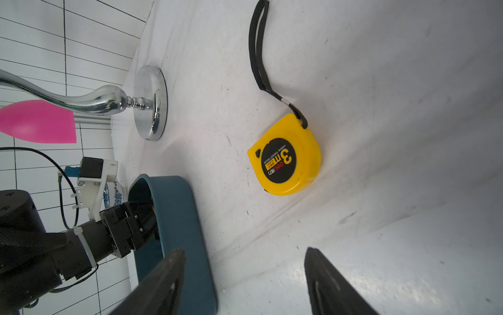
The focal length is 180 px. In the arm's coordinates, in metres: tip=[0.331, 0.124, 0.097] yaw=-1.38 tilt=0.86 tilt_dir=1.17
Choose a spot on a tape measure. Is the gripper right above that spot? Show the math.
Tape measure: pixel (285, 154)
Spot straight below the gripper: (311, 218)
Gap right in the picture ≈ -0.009 m
Gap up in the picture ≈ 0.052 m
Picture right, in the arm's axes = (cos(yaw), sin(yaw)) = (cos(-1.38), sin(-1.38)) = (0.190, -0.982)
Picture up, in the arm's axes = (-sin(yaw), cos(yaw)) = (0.982, 0.190)
Move = gap right * picture right + gap up * picture up = -0.009 * (0.190, -0.982) + 0.052 * (0.982, 0.190) = (0.049, 0.019) m
Target = tip + move = (0.331, 0.124) + (0.049, 0.019) = (0.380, 0.143) m
Distance to move = sqrt(0.049^2 + 0.019^2) = 0.053 m
Lined up (within 0.02 m)? 0.053 >= 0.02, so no
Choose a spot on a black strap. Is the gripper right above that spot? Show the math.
Black strap: pixel (255, 36)
Spot straight below the gripper: (311, 218)
Gap right in the picture ≈ -0.056 m
Gap up in the picture ≈ 0.165 m
Picture right, in the arm's axes = (cos(yaw), sin(yaw)) = (cos(-1.38), sin(-1.38)) = (0.190, -0.982)
Picture up, in the arm's axes = (-sin(yaw), cos(yaw)) = (0.982, 0.190)
Move = gap right * picture right + gap up * picture up = -0.056 * (0.190, -0.982) + 0.165 * (0.982, 0.190) = (0.151, 0.086) m
Target = tip + move = (0.331, 0.124) + (0.151, 0.086) = (0.482, 0.210) m
Distance to move = sqrt(0.151^2 + 0.086^2) = 0.174 m
Lined up (within 0.02 m)? 0.174 >= 0.02, so no
